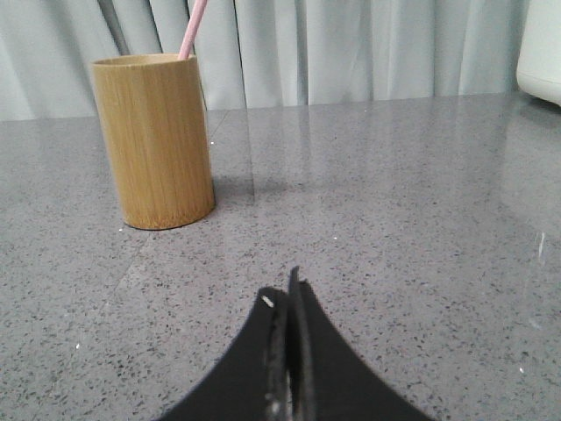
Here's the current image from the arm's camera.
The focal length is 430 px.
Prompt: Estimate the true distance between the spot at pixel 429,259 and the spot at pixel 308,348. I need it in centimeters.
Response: about 23cm

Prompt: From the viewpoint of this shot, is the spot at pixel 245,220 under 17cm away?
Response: no

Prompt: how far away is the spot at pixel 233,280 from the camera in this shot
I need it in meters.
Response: about 0.28m

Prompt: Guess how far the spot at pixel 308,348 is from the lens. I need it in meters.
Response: about 0.08m

